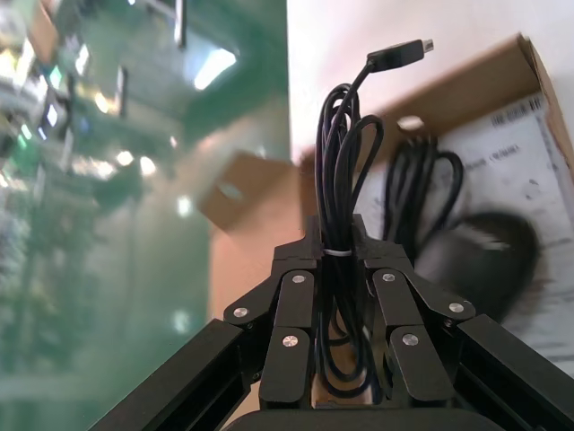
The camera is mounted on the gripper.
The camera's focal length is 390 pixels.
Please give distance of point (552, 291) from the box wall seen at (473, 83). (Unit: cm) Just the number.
14.5
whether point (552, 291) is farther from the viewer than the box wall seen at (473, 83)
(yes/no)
no
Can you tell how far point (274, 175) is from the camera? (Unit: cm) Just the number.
36.6
